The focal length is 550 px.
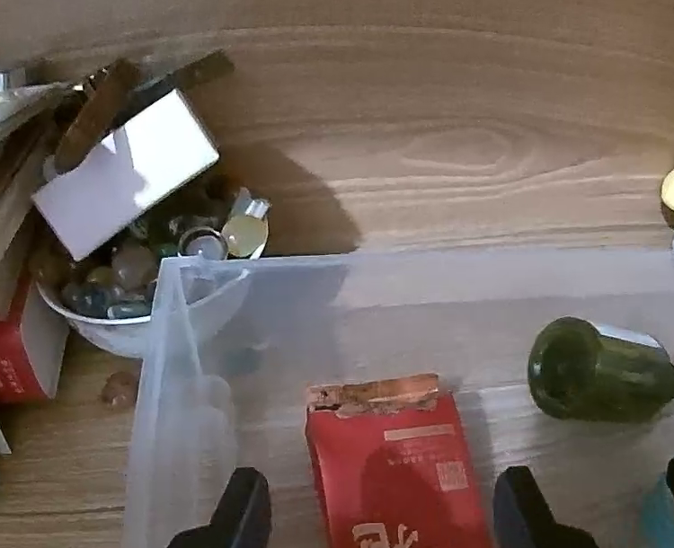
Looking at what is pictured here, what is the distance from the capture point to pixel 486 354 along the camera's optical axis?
0.230m

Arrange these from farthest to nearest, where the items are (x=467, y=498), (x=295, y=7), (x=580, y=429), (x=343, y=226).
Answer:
(x=343, y=226), (x=295, y=7), (x=580, y=429), (x=467, y=498)

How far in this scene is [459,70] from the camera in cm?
27.8

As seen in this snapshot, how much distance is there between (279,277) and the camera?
0.622 ft

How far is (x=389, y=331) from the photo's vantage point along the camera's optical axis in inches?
8.36

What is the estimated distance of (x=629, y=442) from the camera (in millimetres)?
215

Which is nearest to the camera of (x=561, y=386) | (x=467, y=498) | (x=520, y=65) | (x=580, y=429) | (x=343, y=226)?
(x=467, y=498)

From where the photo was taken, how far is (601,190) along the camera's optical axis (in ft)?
1.117

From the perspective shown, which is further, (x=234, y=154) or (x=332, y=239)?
(x=332, y=239)

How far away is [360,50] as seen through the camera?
264mm

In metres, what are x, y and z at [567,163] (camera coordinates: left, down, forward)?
(-0.144, -0.073, 0.324)

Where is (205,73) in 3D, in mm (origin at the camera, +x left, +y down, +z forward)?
(59, -89, 229)

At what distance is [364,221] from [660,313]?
0.563 ft

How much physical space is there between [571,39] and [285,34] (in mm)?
158

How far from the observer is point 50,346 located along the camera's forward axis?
8.77 inches

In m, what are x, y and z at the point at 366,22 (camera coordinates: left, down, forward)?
(-0.012, -0.126, 0.255)

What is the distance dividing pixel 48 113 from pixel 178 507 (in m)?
0.174

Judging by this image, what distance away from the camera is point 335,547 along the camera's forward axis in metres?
0.164

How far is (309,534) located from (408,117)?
0.214 m

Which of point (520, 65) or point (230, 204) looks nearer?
point (230, 204)

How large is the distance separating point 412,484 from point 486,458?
0.164ft

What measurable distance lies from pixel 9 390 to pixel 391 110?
231 millimetres
